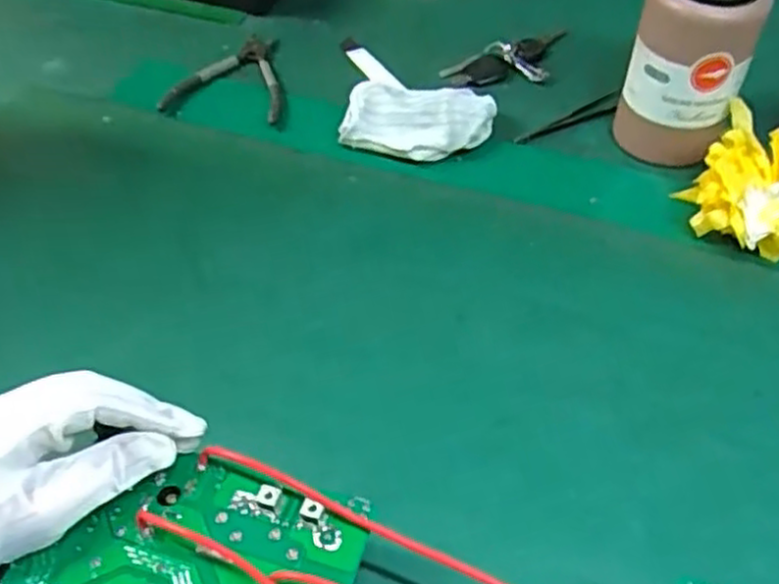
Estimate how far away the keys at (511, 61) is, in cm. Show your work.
Opposite edges: (440, 77), (566, 33)
Actual span ≈ 12.8 cm
Span in pixels = √((566 - 440)² + (77 - 33)²) = 133 px
Focal length ≈ 720 px
Distance = focal length · actual span / span in pixels = 720 · 12.8 / 133 = 69.3 cm
